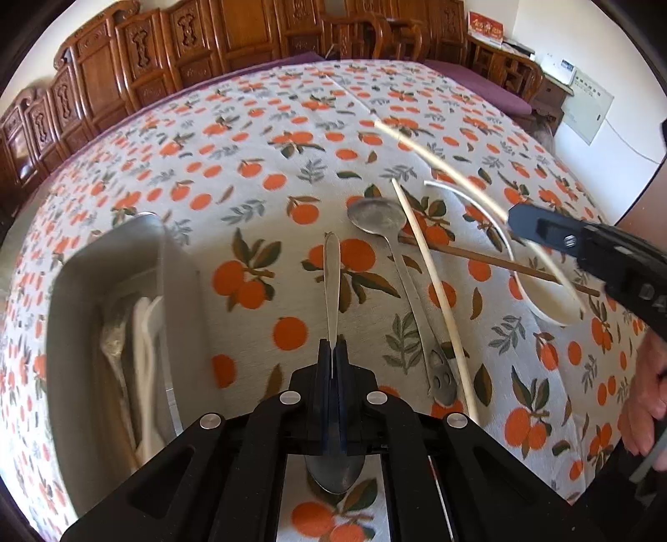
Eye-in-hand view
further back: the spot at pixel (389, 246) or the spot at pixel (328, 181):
the spot at pixel (328, 181)
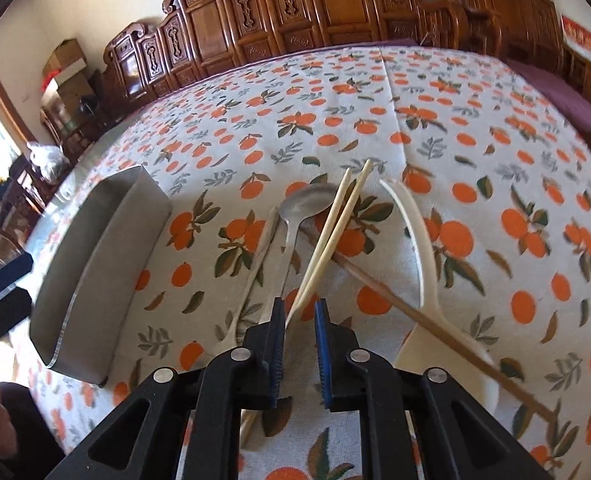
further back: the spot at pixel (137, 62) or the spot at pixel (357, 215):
the spot at pixel (137, 62)
